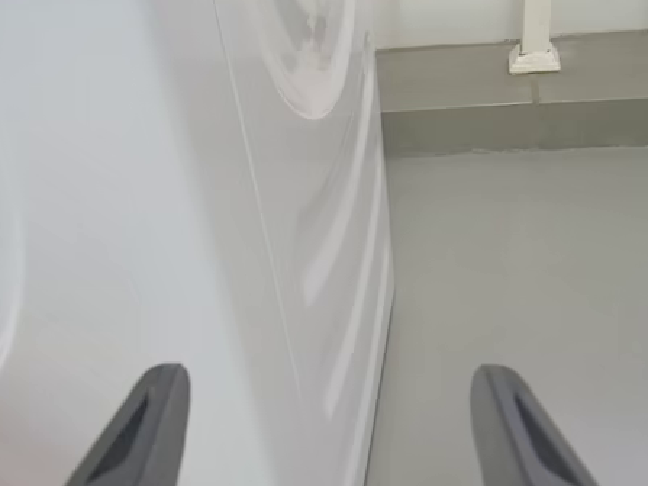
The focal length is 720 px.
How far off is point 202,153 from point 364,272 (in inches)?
13.89

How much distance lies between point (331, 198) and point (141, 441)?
383 mm

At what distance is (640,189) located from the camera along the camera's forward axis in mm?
965

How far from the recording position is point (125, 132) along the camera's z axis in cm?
24.4

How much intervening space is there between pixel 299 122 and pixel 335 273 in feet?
0.42

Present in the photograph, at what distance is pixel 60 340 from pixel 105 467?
0.24 metres

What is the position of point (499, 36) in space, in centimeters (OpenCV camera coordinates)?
(29.2, -34.0, 124.1)

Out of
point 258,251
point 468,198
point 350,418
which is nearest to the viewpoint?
point 258,251

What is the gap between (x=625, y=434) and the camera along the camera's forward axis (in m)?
0.62

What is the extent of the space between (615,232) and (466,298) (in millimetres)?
221

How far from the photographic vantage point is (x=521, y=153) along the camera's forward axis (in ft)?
3.61

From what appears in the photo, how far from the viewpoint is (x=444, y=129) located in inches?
43.77

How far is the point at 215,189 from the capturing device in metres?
0.27

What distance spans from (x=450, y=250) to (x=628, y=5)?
1.963ft

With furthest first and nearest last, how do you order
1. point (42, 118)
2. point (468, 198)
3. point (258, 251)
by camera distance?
point (468, 198) > point (258, 251) > point (42, 118)

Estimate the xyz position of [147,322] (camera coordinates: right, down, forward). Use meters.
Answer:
(-0.074, 0.033, 0.291)

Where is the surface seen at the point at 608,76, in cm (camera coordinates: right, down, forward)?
(42.6, -24.7, 111.1)

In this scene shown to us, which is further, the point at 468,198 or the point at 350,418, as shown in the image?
the point at 468,198

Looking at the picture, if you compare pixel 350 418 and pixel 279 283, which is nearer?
pixel 279 283

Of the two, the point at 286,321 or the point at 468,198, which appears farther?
the point at 468,198

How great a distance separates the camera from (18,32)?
0.23 m

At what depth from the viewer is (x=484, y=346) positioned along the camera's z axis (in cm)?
74.1

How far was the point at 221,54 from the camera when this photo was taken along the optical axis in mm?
276
